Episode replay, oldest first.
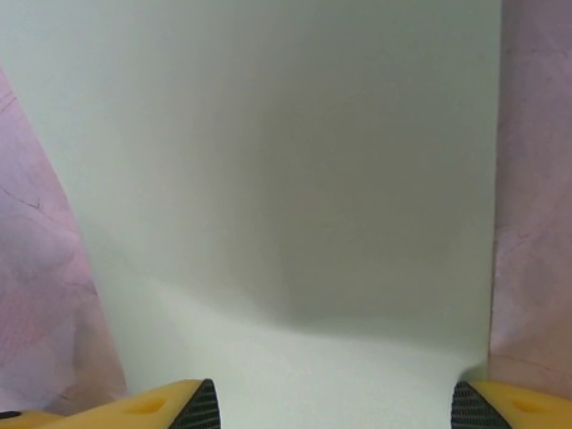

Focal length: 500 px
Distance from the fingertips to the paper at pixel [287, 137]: 0.050 m.
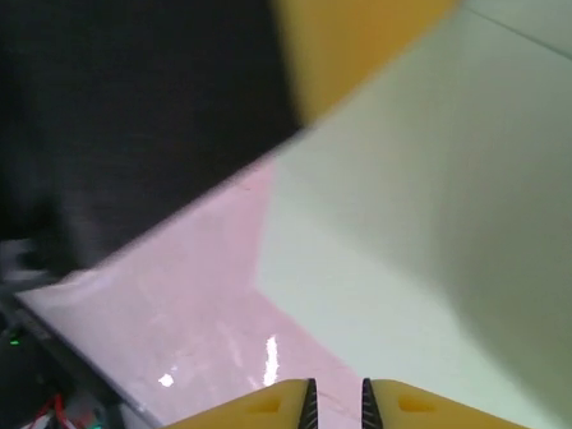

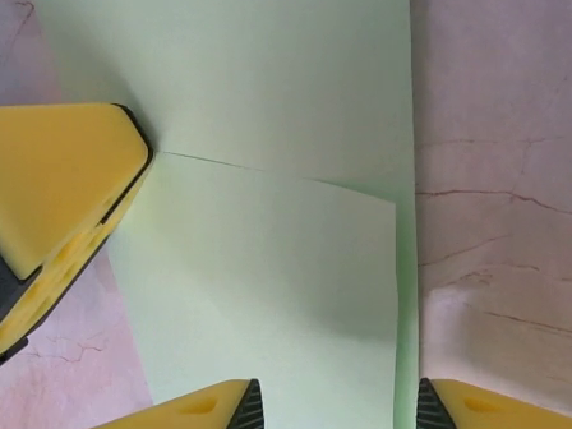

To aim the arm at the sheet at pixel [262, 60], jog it 0.015 m to the left and 0.057 m up.
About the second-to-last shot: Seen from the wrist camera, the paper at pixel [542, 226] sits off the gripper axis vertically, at 0.031 m up.
